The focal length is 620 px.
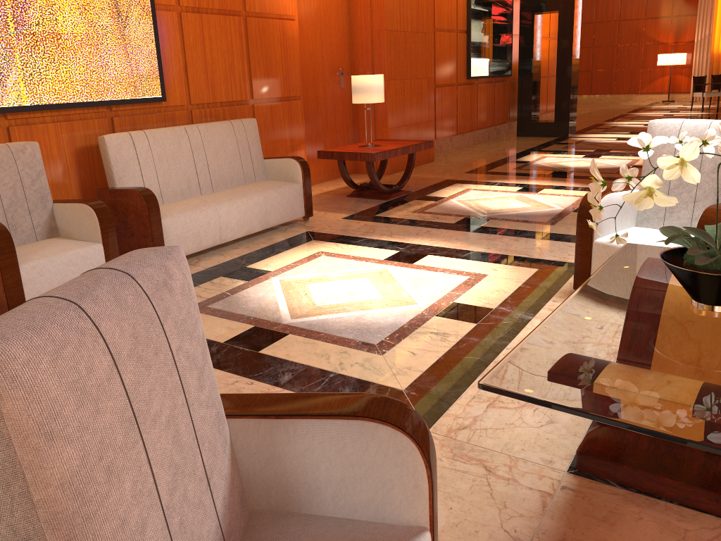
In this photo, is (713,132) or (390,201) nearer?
(713,132)

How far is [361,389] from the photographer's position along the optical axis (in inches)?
103

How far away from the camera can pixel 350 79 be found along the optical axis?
804 cm

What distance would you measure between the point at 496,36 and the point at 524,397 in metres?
10.4

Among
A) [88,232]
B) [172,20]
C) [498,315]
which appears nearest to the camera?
[498,315]

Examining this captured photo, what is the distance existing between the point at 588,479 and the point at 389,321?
1.49 meters

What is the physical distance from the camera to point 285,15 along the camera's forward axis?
6335 mm

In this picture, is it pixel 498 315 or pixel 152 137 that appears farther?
pixel 152 137

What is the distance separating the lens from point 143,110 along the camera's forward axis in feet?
16.5

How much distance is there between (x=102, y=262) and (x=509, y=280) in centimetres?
250

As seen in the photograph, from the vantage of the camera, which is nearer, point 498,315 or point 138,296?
point 138,296

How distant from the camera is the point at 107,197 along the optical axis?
173 inches

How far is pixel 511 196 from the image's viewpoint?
642cm

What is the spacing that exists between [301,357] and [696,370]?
69.3 inches

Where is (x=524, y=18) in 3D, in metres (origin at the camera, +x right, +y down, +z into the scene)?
(2.99, -4.15, 11.41)

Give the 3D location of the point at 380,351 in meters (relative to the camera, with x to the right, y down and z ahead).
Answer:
(0.10, 0.50, 2.97)

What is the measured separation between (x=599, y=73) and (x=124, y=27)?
20.2 meters

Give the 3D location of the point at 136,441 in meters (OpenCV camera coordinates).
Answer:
(-0.35, 0.31, 0.98)

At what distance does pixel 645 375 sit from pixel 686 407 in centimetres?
16

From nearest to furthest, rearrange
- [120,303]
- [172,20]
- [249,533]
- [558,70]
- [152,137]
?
[120,303]
[249,533]
[152,137]
[172,20]
[558,70]

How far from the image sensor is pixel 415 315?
133 inches

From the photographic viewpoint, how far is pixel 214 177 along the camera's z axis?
521cm

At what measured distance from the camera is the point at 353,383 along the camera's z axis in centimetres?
267
